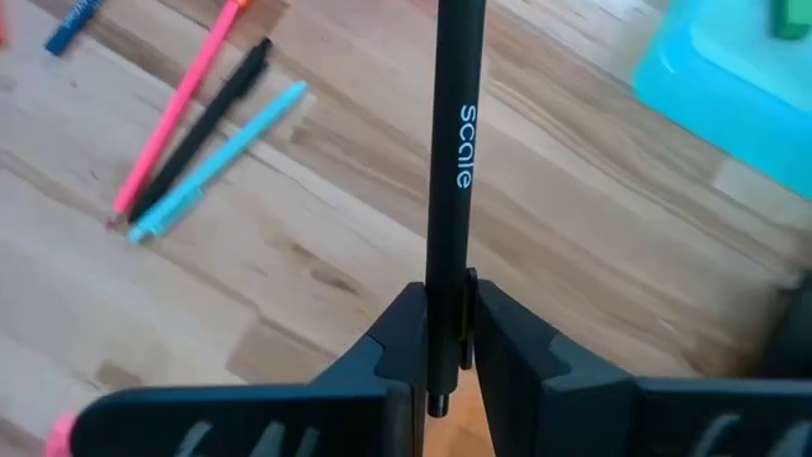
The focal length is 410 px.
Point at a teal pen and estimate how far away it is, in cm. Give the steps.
Location: (168, 211)
Edge pixels: (132, 242), (304, 91)
Apparent size = sqrt((304 - 132)^2 + (242 - 91)^2) = 229 px
Actual size: about 14.5 cm
Distance = focal length * actual size / apparent size = 410 * 14.5 / 229 = 26.0 cm
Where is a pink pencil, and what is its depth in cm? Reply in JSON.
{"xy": [150, 154], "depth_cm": 26.0}
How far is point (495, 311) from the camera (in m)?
0.086
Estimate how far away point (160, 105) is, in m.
0.265
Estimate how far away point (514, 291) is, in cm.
26.6
